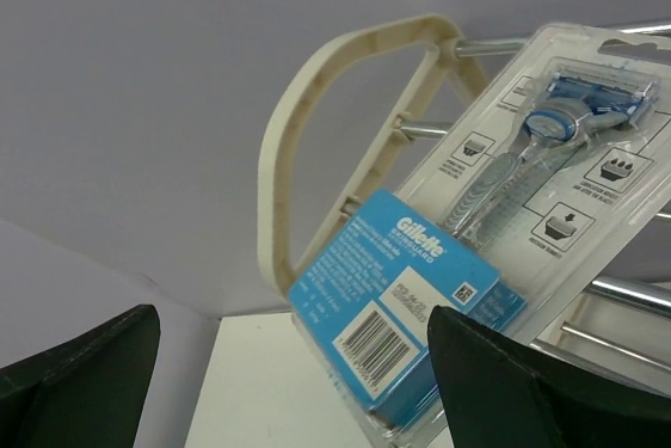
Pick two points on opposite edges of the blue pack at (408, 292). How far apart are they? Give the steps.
True size ≈ 6.9 cm
Edges: (335, 369), (457, 241)
Size in the image = √((457 − 335)² + (369 − 241)²) = 177 px
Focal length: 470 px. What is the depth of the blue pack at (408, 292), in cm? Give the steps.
Distance = focal length × true size / size in the image = 470 × 6.9 / 177 = 18.3 cm
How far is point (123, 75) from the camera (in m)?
0.37
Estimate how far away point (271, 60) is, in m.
0.33
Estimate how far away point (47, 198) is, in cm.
60.4
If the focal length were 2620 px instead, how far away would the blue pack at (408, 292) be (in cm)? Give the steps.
Distance = focal length × true size / size in the image = 2620 × 6.9 / 177 = 102.1 cm
